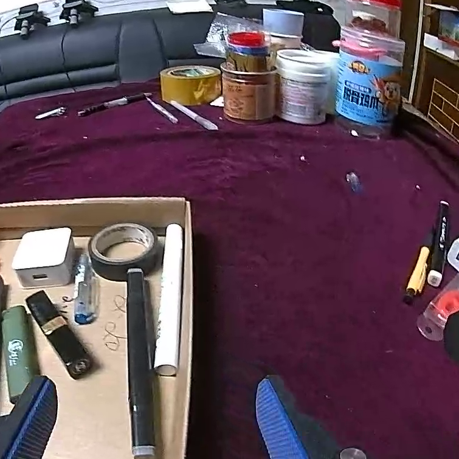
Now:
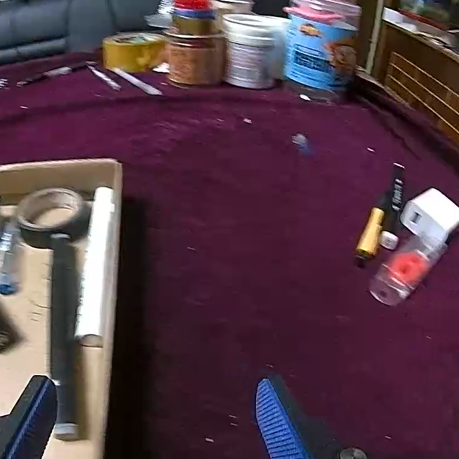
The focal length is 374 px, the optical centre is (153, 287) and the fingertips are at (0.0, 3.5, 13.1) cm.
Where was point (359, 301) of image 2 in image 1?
[408, 337]
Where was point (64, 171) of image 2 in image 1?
[136, 207]
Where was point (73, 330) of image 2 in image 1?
[151, 360]
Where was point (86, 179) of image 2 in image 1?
[157, 216]
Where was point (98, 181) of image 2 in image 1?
[169, 218]
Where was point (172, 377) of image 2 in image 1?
[240, 406]
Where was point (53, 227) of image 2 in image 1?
[127, 261]
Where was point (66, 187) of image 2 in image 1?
[138, 223]
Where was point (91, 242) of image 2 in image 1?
[165, 278]
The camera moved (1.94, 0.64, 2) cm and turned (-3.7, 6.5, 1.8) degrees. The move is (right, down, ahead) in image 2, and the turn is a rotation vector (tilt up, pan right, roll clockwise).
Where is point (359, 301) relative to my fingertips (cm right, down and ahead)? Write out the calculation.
Match in image 1: (408, 337)
Lens distortion: too large to triangulate
Depth by eye ≈ 23.3 cm
Right of the camera ≈ 14.4 cm
Down from the camera ≈ 1.0 cm
Offset = (right, down, depth) − fingertips = (14.4, 1.0, 23.3) − (0.0, 3.5, 13.1) = (14.4, -2.5, 10.2) cm
Is that point where the fingertips would close? no
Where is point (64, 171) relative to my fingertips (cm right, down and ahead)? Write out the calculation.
Match in image 1: (136, 207)
Lens distortion: too large to triangulate
Depth by eye ≈ 28.1 cm
Right of the camera ≈ -7.0 cm
Down from the camera ≈ -9.2 cm
Offset = (right, down, depth) − fingertips = (-7.0, -9.2, 28.1) − (0.0, 3.5, 13.1) = (-7.0, -12.7, 15.0) cm
Is that point where the fingertips would close? no
